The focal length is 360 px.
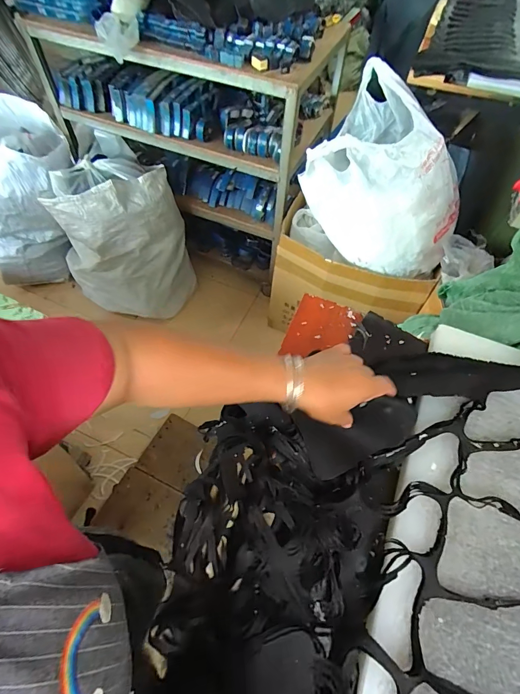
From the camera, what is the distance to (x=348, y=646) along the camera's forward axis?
0.379 meters

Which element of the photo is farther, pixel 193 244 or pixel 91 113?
pixel 193 244

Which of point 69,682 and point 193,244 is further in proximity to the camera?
point 193,244

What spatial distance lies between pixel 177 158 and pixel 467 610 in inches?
67.83

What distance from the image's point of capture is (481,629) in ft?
1.276

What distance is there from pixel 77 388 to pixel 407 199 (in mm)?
1152

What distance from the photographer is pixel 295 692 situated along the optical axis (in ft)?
1.171

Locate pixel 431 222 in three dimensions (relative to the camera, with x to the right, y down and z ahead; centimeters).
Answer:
(56.6, -41.0, 119.4)

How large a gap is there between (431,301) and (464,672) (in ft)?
3.786

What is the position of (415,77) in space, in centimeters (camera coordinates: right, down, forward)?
(50.2, -87.1, 117.2)

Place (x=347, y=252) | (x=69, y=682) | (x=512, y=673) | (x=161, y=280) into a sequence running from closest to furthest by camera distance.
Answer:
(x=69, y=682), (x=512, y=673), (x=347, y=252), (x=161, y=280)

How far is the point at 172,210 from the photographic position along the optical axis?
1.502m

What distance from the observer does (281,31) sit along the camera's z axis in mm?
1246

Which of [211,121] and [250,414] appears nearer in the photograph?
[250,414]

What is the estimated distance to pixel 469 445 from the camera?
487mm

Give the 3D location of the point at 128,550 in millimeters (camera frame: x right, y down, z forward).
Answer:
(-216, 335, 596)

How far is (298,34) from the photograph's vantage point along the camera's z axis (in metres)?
1.237

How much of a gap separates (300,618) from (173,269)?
161.6 centimetres

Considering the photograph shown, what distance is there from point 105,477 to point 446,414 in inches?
51.05

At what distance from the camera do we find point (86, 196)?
1.333 meters

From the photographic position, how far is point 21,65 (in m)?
1.312

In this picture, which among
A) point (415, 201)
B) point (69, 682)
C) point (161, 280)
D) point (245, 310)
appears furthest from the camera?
point (245, 310)

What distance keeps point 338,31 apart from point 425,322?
1.237 m
